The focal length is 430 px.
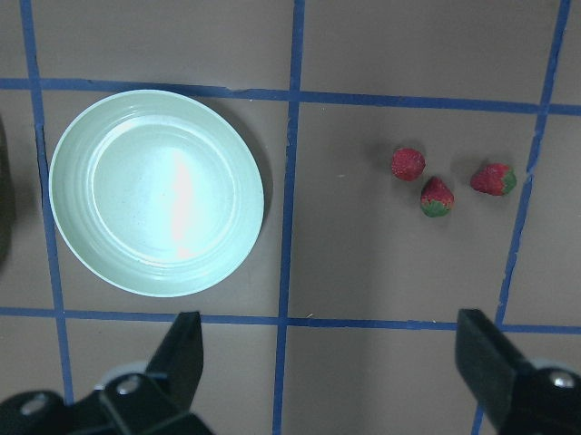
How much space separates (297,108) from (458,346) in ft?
0.97

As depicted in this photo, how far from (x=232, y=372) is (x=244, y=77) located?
314mm

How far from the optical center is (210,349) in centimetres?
46.5

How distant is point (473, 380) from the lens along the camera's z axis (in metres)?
0.13

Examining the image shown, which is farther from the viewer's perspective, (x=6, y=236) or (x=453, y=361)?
(x=453, y=361)

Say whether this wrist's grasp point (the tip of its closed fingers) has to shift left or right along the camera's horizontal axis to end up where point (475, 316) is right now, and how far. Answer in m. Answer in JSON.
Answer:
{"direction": "right", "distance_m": 0.045}

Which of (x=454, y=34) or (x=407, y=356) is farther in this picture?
(x=407, y=356)

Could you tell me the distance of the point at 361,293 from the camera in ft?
1.48

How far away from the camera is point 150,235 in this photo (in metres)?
0.42

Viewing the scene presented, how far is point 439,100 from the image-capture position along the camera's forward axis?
397mm

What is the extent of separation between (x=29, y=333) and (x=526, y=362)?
1.628 feet

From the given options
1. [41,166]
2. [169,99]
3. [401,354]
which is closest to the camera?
[169,99]

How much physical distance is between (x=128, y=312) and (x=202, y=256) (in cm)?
10.9

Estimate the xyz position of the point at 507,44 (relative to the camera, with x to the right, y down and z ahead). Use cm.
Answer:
(19.1, -15.6, 38.5)

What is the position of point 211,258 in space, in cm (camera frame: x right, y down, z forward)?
(-8.6, 4.2, 42.2)

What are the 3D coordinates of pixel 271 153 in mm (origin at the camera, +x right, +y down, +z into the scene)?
(-25, -60, 406)

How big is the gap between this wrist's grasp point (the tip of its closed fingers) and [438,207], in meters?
0.27

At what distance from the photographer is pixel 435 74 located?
1.281 ft

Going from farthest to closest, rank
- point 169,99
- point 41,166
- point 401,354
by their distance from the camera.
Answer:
1. point 401,354
2. point 41,166
3. point 169,99

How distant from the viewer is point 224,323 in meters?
0.46

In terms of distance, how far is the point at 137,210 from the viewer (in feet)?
1.35

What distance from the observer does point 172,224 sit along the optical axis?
416mm

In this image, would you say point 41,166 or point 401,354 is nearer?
point 41,166

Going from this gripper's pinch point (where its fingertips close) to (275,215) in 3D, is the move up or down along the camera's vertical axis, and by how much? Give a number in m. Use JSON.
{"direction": "up", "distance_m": 0.040}

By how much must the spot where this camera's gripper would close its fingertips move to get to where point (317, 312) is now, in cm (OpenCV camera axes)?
(0.9, 6.5, 29.7)

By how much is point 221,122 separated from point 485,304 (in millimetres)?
336

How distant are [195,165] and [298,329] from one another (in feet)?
0.68
